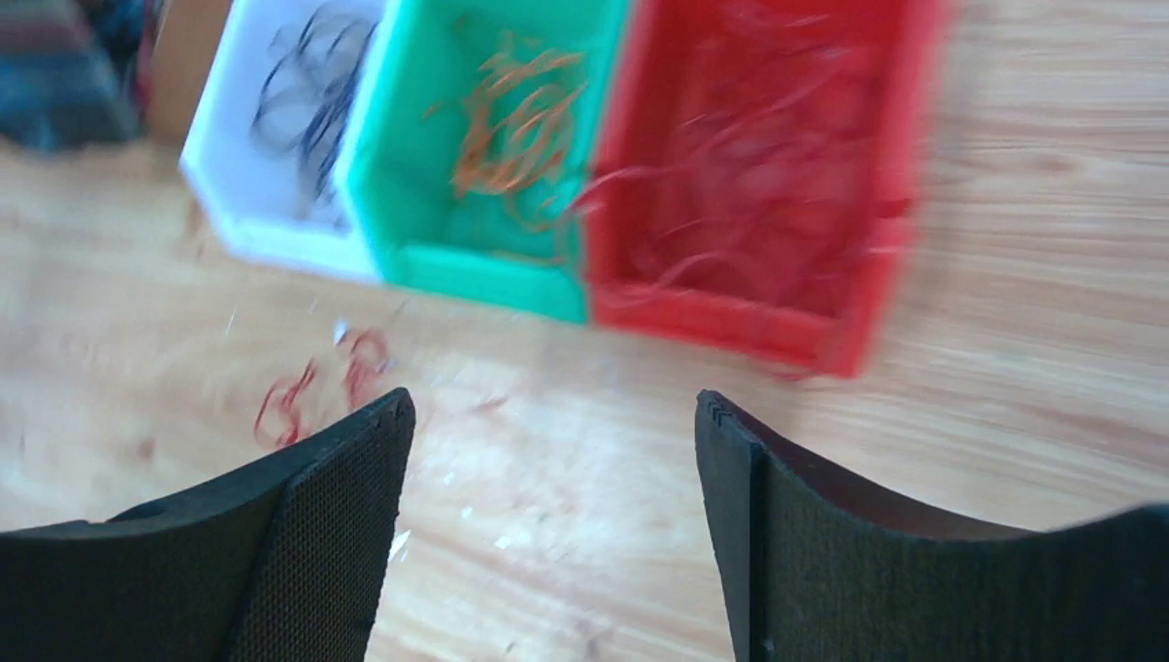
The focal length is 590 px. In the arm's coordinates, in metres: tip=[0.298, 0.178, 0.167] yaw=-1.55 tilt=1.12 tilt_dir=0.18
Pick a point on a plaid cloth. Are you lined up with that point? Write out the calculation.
Plaid cloth: pixel (66, 106)
Spot straight below the gripper: (666, 435)
Offset right in the picture ≈ -0.352 m
Offset up in the picture ≈ 0.202 m
Picture right, in the arm's axes = (cos(yaw), sin(yaw)) = (cos(-1.55), sin(-1.55)) = (0.021, -1.000)
Picture up, in the arm's axes = (-sin(yaw), cos(yaw)) = (1.000, 0.021)
Move = offset right × picture right + offset up × picture up = -0.352 × (0.021, -1.000) + 0.202 × (1.000, 0.021) = (0.195, 0.356) m
Goal = tip + move = (0.298, 0.178) + (0.195, 0.356) = (0.493, 0.534) m
Distance to move = √(0.195² + 0.356²) = 0.406 m
Lined up (within 0.02 m)? 0.406 ≥ 0.02, so no
